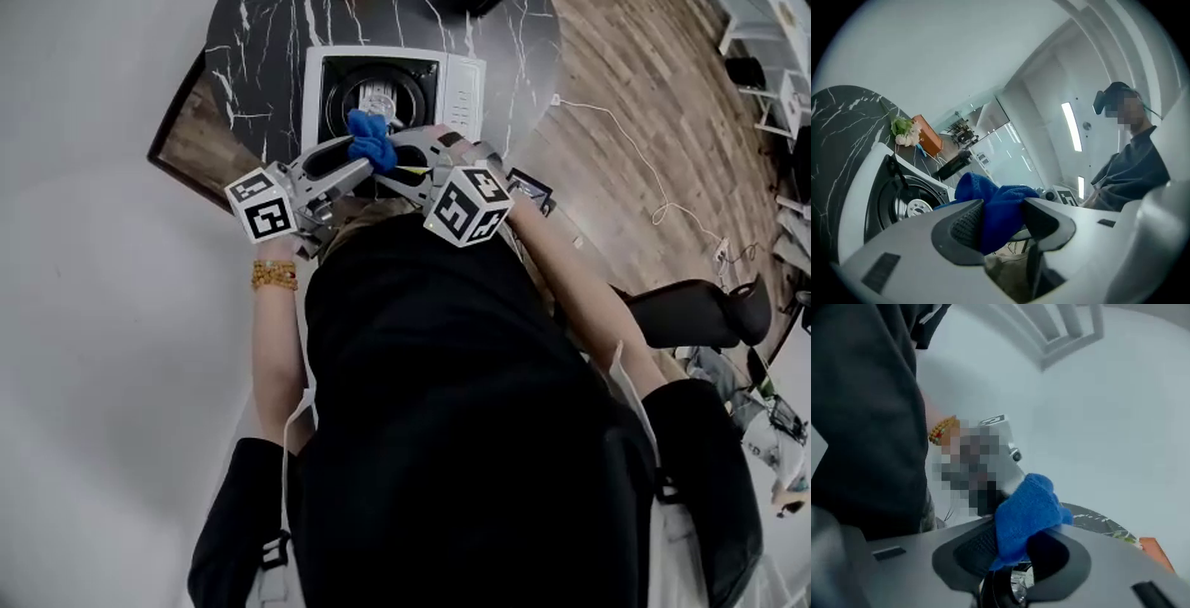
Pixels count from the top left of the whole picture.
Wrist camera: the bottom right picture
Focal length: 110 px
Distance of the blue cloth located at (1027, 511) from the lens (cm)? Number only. 8.1
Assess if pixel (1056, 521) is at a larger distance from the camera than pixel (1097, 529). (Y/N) N
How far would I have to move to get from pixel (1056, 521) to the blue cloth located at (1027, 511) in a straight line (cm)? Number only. 2.6
